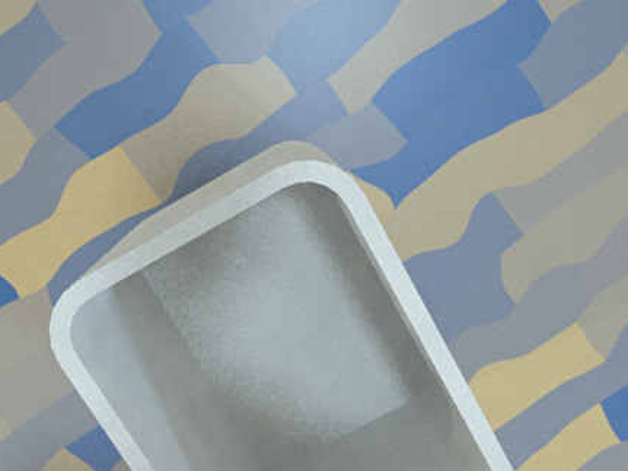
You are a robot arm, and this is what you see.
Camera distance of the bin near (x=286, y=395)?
0.258 m.
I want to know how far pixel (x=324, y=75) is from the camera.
0.243 m.
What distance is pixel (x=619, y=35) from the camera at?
0.246 m.
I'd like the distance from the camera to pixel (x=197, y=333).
0.252 m.
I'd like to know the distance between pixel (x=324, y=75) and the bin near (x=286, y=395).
0.111 m.
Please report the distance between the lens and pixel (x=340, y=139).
0.247 m.
